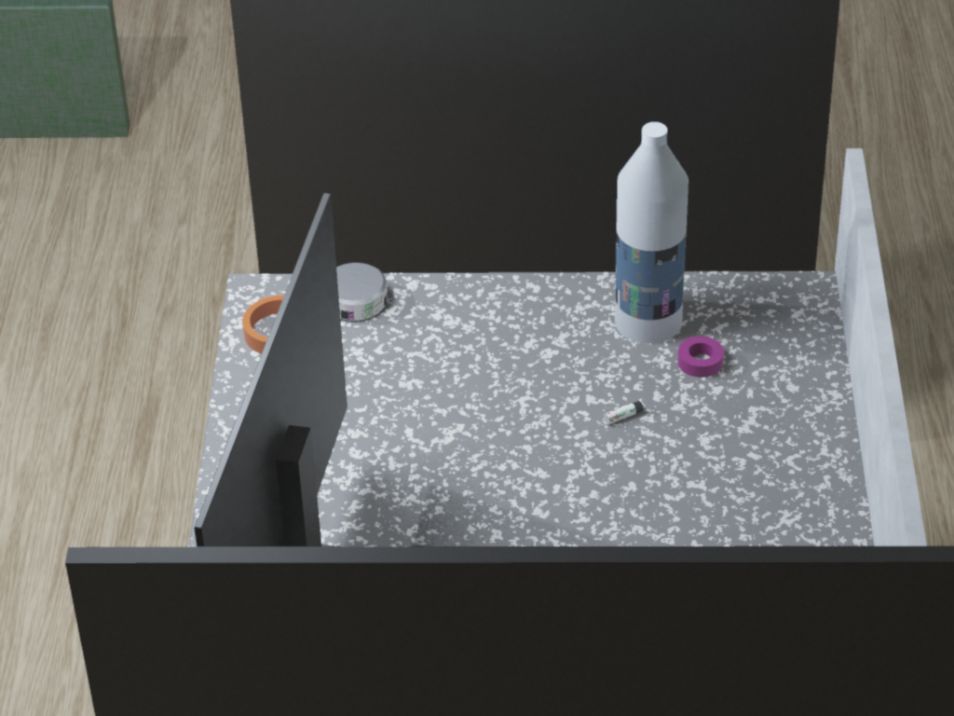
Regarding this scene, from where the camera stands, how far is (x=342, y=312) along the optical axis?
3201 mm

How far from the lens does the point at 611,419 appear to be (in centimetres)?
304.5

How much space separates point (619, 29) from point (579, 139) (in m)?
0.20

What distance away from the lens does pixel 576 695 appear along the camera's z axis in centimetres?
233.3

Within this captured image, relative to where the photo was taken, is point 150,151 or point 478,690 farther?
point 150,151

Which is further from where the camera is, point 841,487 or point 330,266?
point 841,487

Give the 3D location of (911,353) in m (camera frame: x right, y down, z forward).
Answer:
(0.739, -0.007, 4.143)

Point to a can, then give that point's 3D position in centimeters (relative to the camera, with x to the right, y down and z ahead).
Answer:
(361,291), at (-15.2, -8.7, 320.1)

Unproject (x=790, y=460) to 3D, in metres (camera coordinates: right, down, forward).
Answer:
(0.386, 0.125, 2.998)

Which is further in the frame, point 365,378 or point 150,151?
point 150,151

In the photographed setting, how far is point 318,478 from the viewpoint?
9.319 ft

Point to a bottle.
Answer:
[650,240]

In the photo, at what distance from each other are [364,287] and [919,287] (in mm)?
1410

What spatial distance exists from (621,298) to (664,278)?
2.89 inches

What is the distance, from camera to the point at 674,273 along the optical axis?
309.9cm

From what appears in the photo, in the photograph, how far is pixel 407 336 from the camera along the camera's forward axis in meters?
3.19

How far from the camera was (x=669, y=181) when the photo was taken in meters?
3.01

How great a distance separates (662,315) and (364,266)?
1.337 feet

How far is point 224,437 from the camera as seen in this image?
305.0cm
